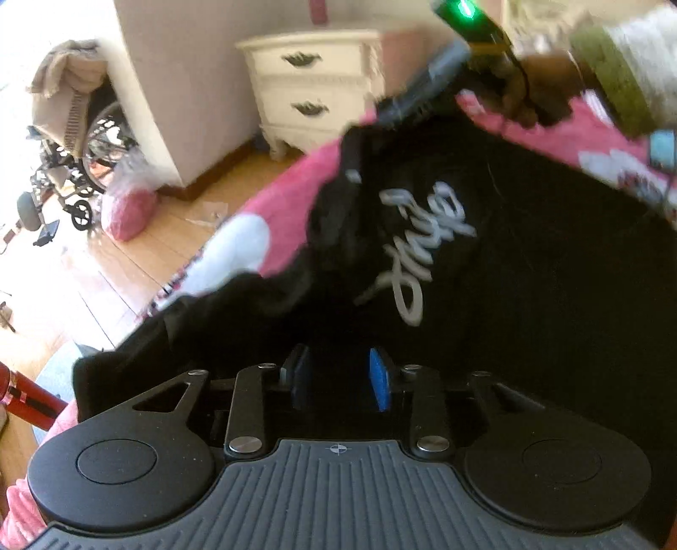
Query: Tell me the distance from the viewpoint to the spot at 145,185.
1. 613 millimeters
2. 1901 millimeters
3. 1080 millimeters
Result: 3
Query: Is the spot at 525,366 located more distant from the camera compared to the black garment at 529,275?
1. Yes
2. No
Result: 2
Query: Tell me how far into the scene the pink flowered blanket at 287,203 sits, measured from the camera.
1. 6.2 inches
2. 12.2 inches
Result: 2
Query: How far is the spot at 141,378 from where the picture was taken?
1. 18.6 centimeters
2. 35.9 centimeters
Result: 1
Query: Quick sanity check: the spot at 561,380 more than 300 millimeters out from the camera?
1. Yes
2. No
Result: 2
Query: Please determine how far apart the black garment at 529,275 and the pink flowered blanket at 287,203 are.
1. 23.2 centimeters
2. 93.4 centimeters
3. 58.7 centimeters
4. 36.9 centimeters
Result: 1
